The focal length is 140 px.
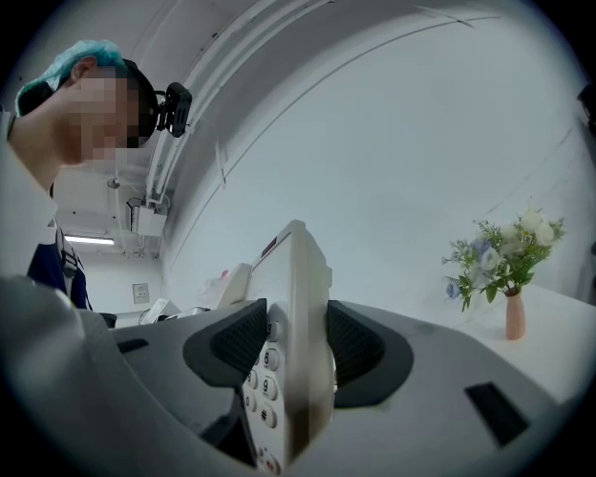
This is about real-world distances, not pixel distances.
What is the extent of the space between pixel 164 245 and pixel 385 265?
4176 millimetres

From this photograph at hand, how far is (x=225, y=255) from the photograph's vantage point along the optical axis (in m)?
1.049

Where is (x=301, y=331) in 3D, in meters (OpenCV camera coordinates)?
(0.002, 0.055, 0.077)

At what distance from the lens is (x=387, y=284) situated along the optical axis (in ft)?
1.496

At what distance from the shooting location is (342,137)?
1.811 ft

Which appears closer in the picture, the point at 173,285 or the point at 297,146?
the point at 297,146

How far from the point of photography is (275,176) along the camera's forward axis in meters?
0.770

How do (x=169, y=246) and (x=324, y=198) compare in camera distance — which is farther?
(x=169, y=246)

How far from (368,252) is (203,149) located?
2.137m

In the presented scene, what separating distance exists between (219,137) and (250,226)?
1254 mm

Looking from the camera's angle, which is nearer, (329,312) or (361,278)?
(329,312)

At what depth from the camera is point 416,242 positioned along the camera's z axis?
0.404m

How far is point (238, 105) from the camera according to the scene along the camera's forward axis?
1.132 metres

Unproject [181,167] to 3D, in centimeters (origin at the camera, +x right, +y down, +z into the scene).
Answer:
(-209.2, -125.9, 201.2)

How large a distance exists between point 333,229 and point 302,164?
367mm

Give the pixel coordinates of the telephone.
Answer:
[300, 289]

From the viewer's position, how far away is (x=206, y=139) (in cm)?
146.9

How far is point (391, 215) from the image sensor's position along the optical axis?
1.488ft
